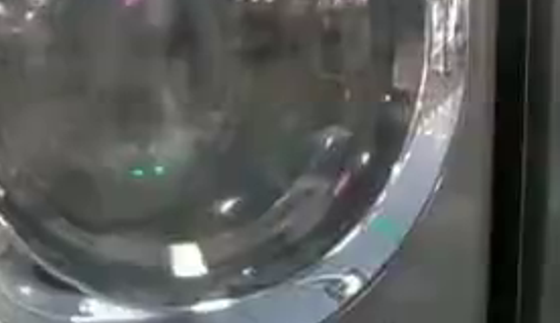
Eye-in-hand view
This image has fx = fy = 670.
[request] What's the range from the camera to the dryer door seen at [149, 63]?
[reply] Approx. 60.9 cm.
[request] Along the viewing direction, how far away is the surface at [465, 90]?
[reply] Approx. 75.6 cm.
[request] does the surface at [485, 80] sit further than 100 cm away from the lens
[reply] No.
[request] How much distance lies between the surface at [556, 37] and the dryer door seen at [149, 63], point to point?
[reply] Approx. 44.3 cm.
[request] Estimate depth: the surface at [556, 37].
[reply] Approx. 75.7 cm.
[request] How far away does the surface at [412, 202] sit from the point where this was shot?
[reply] Approx. 69.5 cm.
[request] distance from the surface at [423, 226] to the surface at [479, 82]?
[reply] Approx. 17.0 cm.
